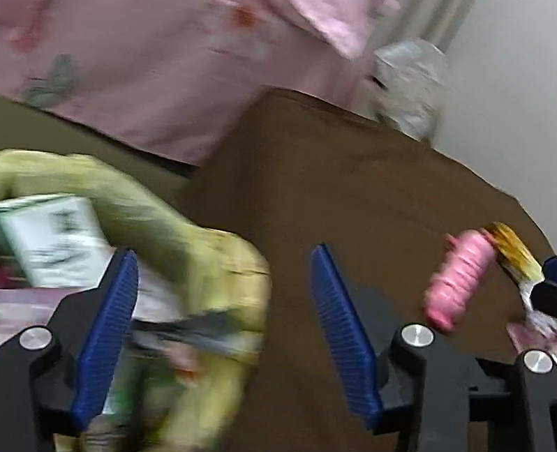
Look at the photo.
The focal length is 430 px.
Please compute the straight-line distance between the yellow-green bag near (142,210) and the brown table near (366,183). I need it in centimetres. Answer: approximately 22.6 cm
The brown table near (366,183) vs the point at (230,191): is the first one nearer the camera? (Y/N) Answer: N
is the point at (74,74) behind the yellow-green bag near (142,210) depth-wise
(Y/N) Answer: Y
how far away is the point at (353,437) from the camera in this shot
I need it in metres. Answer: approximately 0.223 m
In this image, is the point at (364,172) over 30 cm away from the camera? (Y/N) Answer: Y
